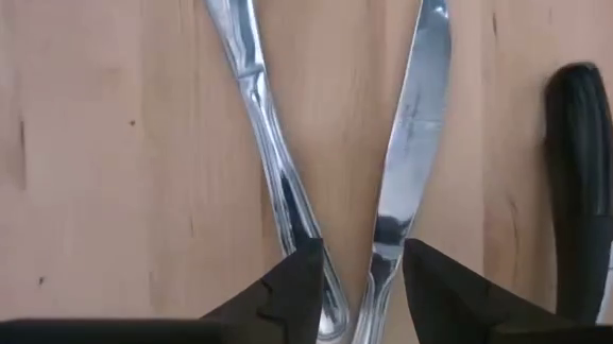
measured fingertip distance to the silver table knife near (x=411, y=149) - 4.9 cm.
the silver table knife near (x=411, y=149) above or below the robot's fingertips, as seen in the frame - Above.
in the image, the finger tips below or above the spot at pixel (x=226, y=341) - Above.
